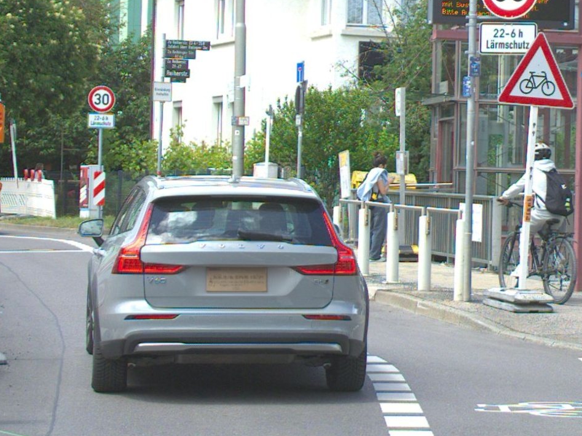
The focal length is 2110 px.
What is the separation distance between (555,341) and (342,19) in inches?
1479

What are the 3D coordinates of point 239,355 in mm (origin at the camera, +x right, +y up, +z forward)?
(-316, -852, 13135)

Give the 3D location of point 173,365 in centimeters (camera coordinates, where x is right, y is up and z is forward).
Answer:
(-77, -96, 1390)

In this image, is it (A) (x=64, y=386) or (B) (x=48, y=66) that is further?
(B) (x=48, y=66)

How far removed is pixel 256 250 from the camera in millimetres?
13268

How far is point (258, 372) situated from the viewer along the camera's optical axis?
13558 mm

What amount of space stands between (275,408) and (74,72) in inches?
1734

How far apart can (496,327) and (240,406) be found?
6465 mm

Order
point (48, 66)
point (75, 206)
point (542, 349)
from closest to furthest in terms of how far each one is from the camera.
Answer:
point (542, 349) → point (75, 206) → point (48, 66)

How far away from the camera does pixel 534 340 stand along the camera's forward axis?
18981mm

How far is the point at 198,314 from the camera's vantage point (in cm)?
1324

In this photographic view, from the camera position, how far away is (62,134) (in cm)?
6594

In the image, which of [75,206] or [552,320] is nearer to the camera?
[552,320]

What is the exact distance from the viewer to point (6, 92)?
5569 centimetres

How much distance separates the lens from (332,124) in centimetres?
4450

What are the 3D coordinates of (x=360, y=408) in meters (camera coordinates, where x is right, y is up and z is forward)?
(0.45, -1.22, 13.63)

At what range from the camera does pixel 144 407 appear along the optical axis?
1354cm

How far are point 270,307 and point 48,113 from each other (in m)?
45.7

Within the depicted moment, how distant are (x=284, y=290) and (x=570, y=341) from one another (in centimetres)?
588

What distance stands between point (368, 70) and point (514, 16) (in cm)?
3302

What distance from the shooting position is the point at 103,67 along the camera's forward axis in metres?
58.5

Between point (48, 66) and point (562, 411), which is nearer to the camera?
point (562, 411)

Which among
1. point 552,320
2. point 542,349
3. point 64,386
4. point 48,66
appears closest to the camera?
point 64,386
